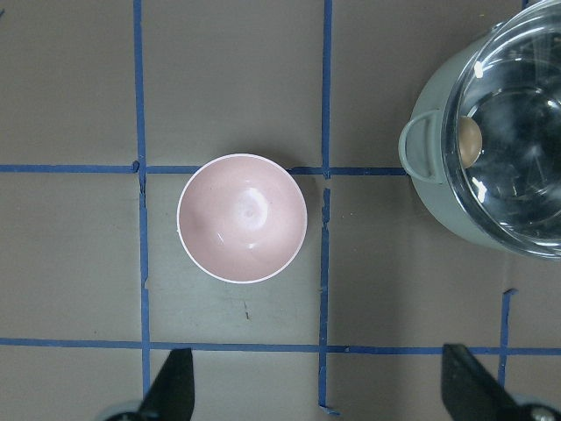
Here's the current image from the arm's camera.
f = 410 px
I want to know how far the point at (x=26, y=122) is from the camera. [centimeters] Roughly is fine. 52
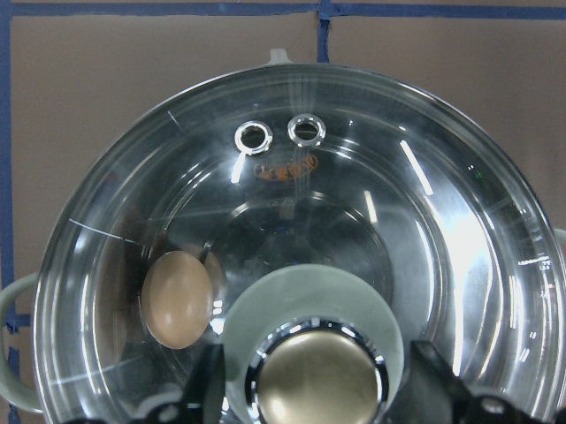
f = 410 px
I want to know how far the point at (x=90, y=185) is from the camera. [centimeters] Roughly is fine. 18
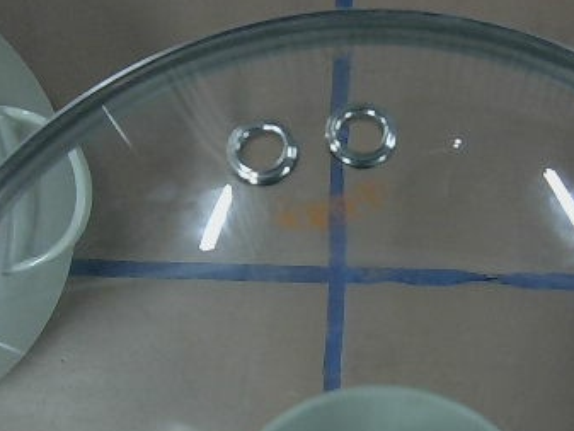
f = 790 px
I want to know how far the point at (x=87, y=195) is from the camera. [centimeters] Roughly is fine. 35
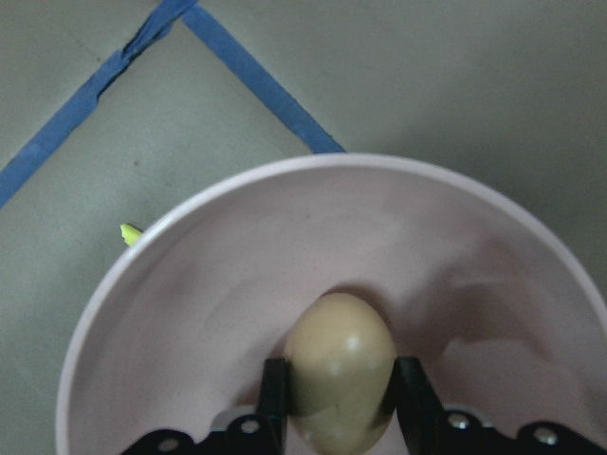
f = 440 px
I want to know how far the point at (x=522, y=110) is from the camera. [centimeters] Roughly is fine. 17
